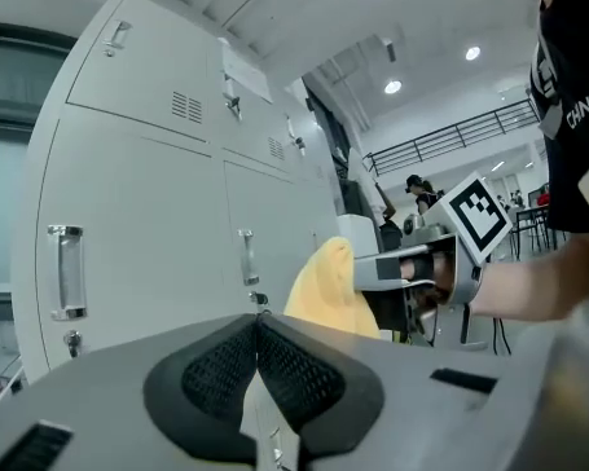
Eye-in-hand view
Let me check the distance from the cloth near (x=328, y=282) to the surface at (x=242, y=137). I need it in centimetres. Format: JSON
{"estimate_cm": 39.9}
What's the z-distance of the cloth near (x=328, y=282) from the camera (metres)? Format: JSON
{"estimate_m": 0.174}
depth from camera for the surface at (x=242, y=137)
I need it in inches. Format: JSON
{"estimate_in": 16.6}
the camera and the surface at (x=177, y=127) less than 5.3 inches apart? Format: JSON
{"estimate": false}
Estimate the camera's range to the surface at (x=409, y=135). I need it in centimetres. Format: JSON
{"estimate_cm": 533.8}
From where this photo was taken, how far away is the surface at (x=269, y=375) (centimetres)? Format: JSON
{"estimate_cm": 9.5}
